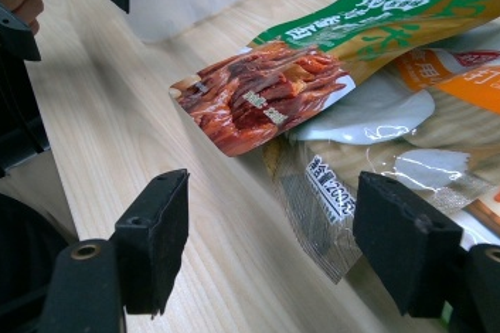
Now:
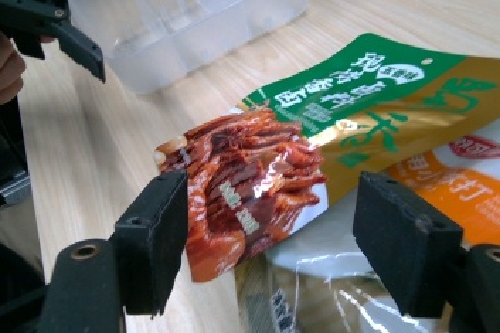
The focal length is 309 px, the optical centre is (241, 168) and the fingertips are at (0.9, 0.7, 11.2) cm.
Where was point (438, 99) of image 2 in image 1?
[446, 12]
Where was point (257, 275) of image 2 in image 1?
[288, 161]
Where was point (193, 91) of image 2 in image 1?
[202, 37]
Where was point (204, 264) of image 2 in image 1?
[238, 148]
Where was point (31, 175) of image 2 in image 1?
[44, 119]
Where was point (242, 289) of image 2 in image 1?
[275, 173]
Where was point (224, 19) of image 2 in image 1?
out of view
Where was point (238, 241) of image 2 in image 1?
[269, 129]
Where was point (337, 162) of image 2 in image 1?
[357, 60]
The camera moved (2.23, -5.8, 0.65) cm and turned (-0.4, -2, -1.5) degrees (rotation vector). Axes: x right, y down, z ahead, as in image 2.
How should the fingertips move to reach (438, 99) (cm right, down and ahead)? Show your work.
In image 1: (446, 12)
Lens distortion: small
Without the rotation = (446, 12) rotated by (0.4, 2, 1.5) degrees = (467, 11)
Parallax in y = 11 - 99 = -88 px
Pixels from centre = 11 - 168 = -157 px
Depth = (focal length * move down - pixels from centre * move ahead) / parallax = (309 * (-5.8) - (-157) * 0.65) / (-88) = (-1792.2 - (-102.05)) / (-88) = -1690.15 / (-88) = 19.2 cm
Right of the camera = (x - centre x) * depth / focal length = (438 - 241) * 19.2 / 309 = 12.2 cm
Down from the camera = (y - centre y) * depth / focal length = (99 - 168) * 19.2 / 309 = -4.3 cm
Offset = (right, down, depth) - fingertips = (12.2, -4.3, 19.2) - (0.9, 0.7, 11.2) = (11.3, -5.0, 8.0) cm
Would closing now pinch that exact spot? no
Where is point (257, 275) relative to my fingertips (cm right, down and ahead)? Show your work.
In image 1: (288, 161)
Lens distortion: small
Without the rotation = (288, 161) rotated by (0.4, 2, 1.5) degrees = (299, 160)
Parallax in y = 160 - 275 = -115 px
Pixels from centre = 160 - 168 = -8 px
Depth = (focal length * move down - pixels from centre * move ahead) / parallax = (309 * (-5.8) - (-8) * 0.65) / (-115) = (-1792.2 - (-5.2)) / (-115) = -1787 / (-115) = 15.5 cm
Right of the camera = (x - centre x) * depth / focal length = (257 - 241) * 15.5 / 309 = 0.8 cm
Down from the camera = (y - centre y) * depth / focal length = (275 - 168) * 15.5 / 309 = 5.4 cm
Offset = (right, down, depth) - fingertips = (0.8, 5.4, 15.5) - (0.9, 0.7, 11.2) = (-0.1, 4.7, 4.3) cm
Would closing now pinch that exact spot? no
